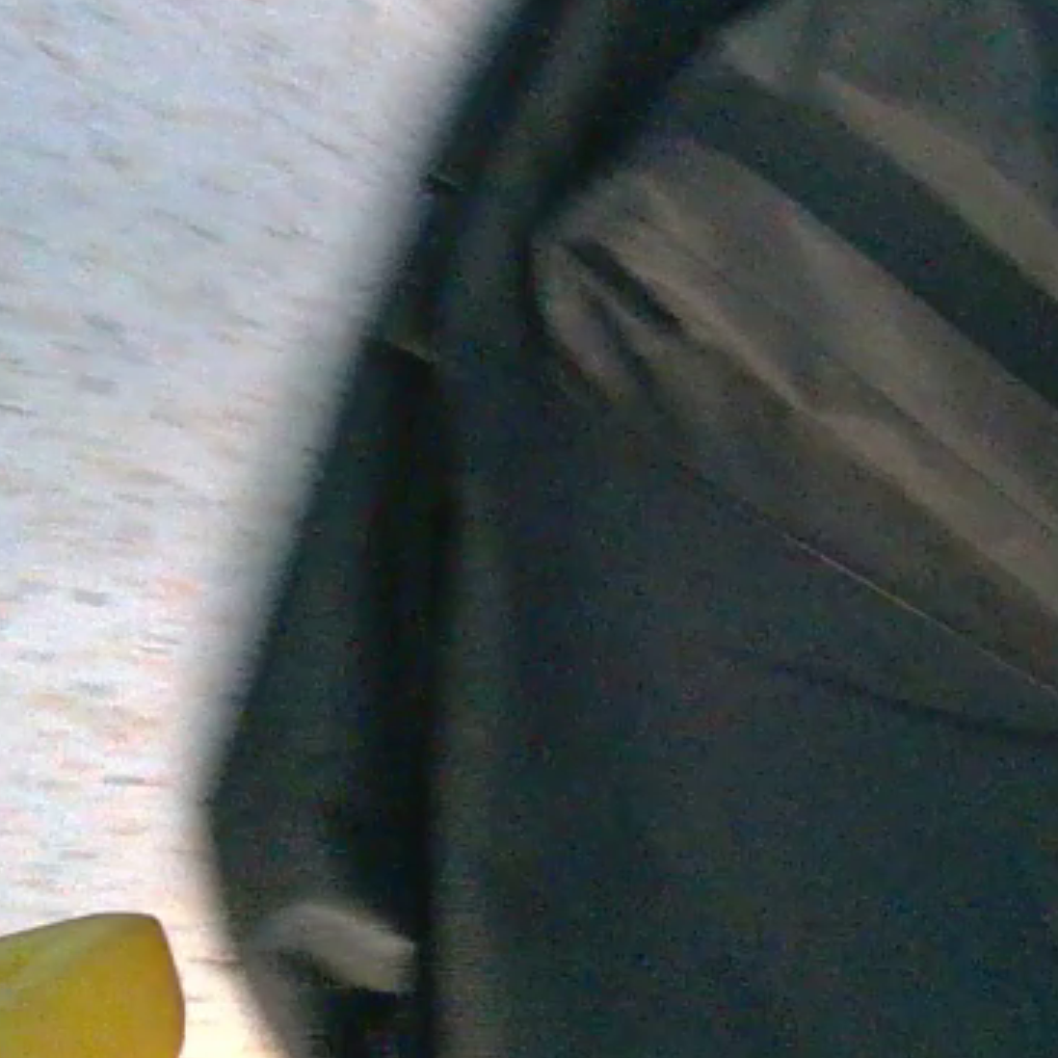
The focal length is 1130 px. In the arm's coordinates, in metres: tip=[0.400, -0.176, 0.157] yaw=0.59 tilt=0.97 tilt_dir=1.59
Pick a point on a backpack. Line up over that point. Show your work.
Backpack: at (767, 805)
Going straight down, the gripper lands at: (238, 944)
Gap right in the image ≈ 0.106 m
Gap up in the image ≈ 0.029 m
Image right, in the arm's axes = (cos(yaw), sin(yaw)) = (cos(0.59), sin(0.59)) = (0.831, 0.556)
Image up, in the arm's axes = (-sin(yaw), cos(yaw)) = (-0.556, 0.831)
Move = gap right × image right + gap up × image up = 0.106 × (0.831, 0.556) + 0.029 × (-0.556, 0.831) = (0.072, 0.083) m
Goal = tip + move = (0.400, -0.176) + (0.072, 0.083) = (0.472, -0.093) m
Distance to move = √(0.072² + 0.083²) = 0.110 m
Already lined up (within 0.02 m)? 0.110 ≥ 0.02, so no
